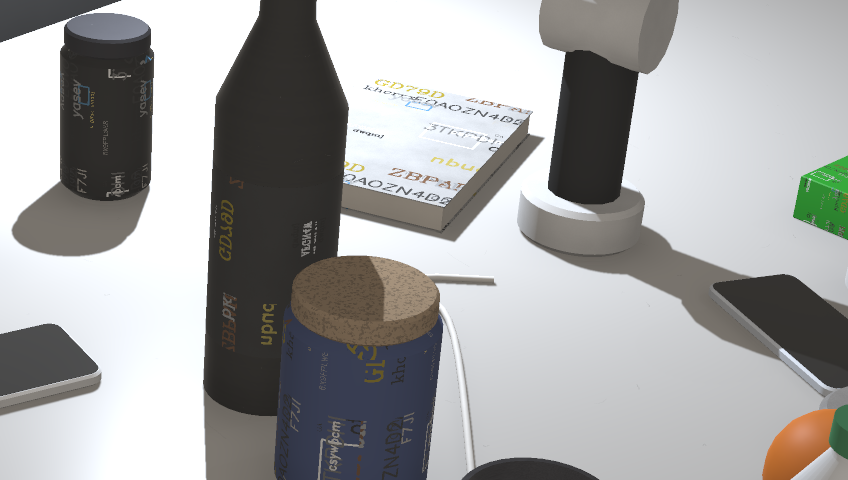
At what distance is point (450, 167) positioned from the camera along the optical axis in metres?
1.35

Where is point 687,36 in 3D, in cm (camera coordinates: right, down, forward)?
(26.3, -20.3, 175.7)

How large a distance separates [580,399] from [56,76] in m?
0.62

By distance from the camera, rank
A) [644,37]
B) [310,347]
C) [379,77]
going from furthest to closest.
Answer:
[379,77] → [644,37] → [310,347]

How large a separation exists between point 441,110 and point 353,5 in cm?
32.7

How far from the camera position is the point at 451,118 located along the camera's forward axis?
1.44 meters

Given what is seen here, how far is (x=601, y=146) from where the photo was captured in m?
1.26

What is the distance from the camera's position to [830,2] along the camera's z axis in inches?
74.98

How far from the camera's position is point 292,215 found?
992 millimetres

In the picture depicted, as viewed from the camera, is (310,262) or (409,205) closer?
(310,262)

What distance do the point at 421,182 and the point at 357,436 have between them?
418 mm

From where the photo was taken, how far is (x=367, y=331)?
0.91m

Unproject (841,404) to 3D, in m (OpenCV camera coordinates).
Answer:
(0.250, 0.099, 1.054)

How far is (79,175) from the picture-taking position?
1281 millimetres

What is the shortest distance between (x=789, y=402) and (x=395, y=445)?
0.30m

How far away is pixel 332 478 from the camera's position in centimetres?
94.6

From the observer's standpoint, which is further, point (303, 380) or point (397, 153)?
point (397, 153)
